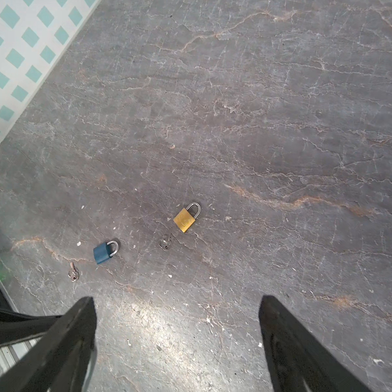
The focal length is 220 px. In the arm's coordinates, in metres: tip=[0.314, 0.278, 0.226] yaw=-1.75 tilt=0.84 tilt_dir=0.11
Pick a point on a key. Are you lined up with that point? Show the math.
Key: pixel (165, 243)
Spot straight below the gripper: (224, 281)
Offset right in the picture ≈ -0.084 m
Offset up in the picture ≈ 0.048 m
Picture right, in the arm's axes = (cos(yaw), sin(yaw)) = (cos(-1.75), sin(-1.75)) = (-0.178, -0.984)
Picture up, in the arm's axes = (-sin(yaw), cos(yaw)) = (0.984, -0.178)
Move = offset right · picture right + offset up · picture up = -0.084 · (-0.178, -0.984) + 0.048 · (0.984, -0.178) = (0.062, 0.074) m
New position = tip + move = (0.314, 0.278) + (0.062, 0.074) = (0.376, 0.352) m
Distance to move = √(0.062² + 0.074²) = 0.097 m
Lined up (within 0.02 m)? 0.097 ≥ 0.02, so no
